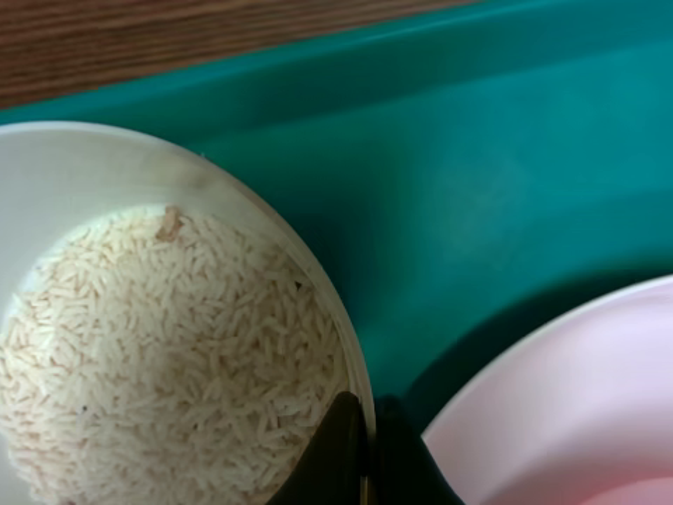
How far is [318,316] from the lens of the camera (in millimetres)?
115

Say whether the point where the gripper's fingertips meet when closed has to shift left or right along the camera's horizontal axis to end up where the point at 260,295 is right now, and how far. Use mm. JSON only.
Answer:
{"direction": "left", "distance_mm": 25}

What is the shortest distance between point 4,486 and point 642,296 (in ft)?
0.55

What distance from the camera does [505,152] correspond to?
121 mm

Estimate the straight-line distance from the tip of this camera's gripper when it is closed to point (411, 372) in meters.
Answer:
0.04

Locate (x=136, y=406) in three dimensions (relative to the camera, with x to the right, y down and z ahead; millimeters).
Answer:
(-51, 40, 121)

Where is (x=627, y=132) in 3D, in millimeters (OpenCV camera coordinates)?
(79, -32, 117)

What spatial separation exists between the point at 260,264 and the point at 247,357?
24 mm

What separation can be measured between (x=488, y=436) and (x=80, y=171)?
11.8 cm

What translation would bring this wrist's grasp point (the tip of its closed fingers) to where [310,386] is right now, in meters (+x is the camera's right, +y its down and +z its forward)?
(-0.012, 0.000, 0.020)

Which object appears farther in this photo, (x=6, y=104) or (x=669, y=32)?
(x=6, y=104)

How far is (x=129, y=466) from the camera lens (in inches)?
4.76

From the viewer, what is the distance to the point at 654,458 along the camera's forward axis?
11.7cm

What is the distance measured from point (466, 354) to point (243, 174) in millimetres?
80

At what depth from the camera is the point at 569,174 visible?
11.9 cm

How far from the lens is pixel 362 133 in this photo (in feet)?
0.41

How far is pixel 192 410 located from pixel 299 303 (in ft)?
0.13

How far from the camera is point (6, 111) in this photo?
134mm

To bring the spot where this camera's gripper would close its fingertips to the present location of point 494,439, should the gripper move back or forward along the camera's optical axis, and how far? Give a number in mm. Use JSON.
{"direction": "forward", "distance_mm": 20}

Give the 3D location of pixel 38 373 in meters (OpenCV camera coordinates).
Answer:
(-0.077, 0.032, 0.123)

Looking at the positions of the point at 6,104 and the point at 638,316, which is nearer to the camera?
the point at 638,316

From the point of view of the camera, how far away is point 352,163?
125 millimetres

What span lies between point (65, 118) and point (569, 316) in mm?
140

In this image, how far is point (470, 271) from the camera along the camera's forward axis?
0.407ft
